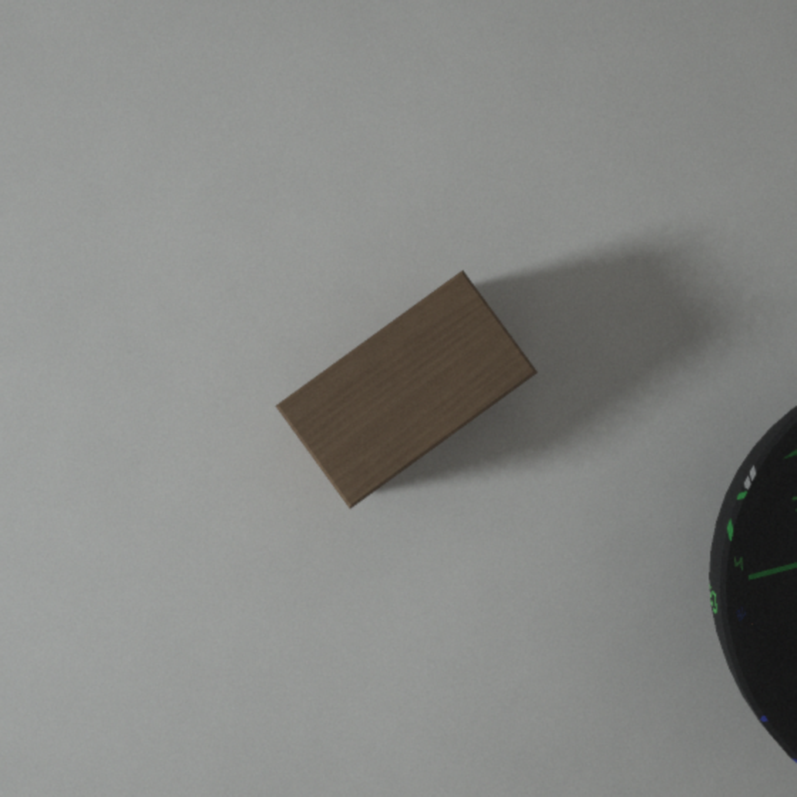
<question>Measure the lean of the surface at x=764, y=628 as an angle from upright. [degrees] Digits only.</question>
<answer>45</answer>
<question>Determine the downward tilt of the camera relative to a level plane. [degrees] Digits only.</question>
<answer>89</answer>
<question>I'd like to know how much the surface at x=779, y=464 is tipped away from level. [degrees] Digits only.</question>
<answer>48</answer>
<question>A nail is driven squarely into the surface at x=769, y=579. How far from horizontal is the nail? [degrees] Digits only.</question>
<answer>90</answer>
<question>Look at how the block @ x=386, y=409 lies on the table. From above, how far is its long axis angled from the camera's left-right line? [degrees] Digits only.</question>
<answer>36</answer>
